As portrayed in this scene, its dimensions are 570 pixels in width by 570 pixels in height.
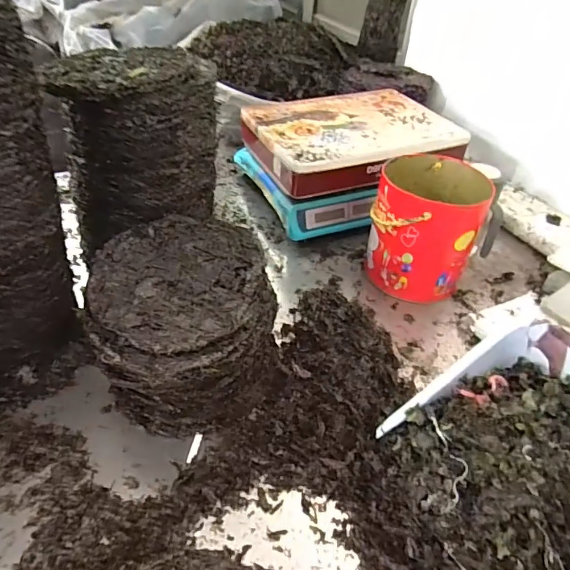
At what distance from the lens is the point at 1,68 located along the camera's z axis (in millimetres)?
430

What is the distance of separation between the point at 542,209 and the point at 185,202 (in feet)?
2.299

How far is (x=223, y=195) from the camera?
0.955 m

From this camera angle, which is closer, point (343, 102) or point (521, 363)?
point (521, 363)

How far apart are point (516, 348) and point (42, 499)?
0.566 metres

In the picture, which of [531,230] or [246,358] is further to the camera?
[531,230]

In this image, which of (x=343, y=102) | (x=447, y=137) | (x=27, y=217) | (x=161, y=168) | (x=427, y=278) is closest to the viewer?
(x=27, y=217)

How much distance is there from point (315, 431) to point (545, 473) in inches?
9.42

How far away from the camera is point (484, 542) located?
1.428 ft

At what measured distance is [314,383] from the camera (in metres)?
0.579

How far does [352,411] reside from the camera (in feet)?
1.807

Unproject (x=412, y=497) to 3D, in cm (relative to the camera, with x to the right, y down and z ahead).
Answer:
(13.4, 22.4, 47.1)

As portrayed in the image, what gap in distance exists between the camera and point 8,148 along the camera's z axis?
461 mm

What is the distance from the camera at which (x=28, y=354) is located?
1.918ft

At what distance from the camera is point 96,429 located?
537 millimetres

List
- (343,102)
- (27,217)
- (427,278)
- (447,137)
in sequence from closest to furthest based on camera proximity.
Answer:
(27,217) → (427,278) → (447,137) → (343,102)

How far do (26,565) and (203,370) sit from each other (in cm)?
24.6

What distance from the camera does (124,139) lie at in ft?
1.838

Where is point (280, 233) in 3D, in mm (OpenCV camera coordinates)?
(-8, -100, 865)

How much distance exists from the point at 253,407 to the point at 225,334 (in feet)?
0.486

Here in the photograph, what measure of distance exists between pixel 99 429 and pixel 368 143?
24.47 inches

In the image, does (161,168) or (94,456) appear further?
(161,168)

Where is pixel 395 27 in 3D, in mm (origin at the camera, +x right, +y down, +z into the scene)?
(300, -700, 1213)
